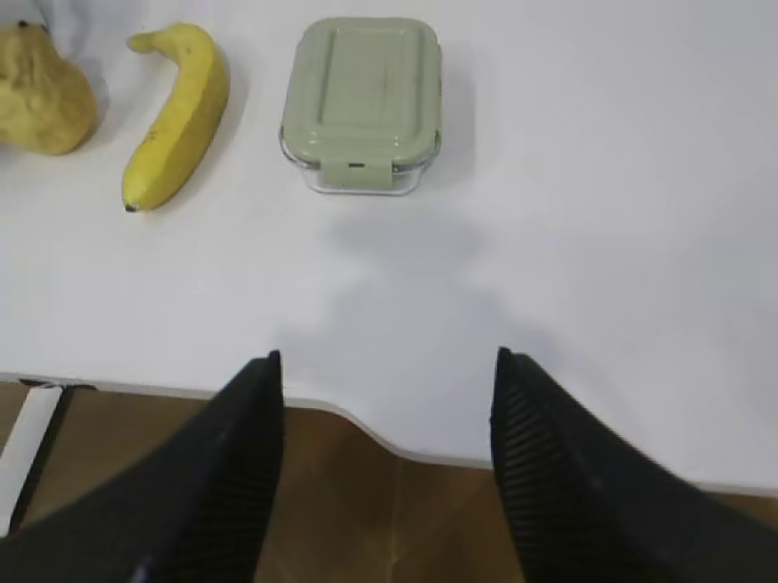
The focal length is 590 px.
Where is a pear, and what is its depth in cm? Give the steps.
Location: (41, 98)
Endpoints: (48, 35), (48, 154)
Span in pixels = 154 - 35 = 119 px
True span ~ 8.3 cm
Depth = focal length * true span / span in pixels = 590 * 8.3 / 119 = 41.2 cm
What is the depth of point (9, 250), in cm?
41.2
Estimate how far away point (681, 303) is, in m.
0.37
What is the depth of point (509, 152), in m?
0.45
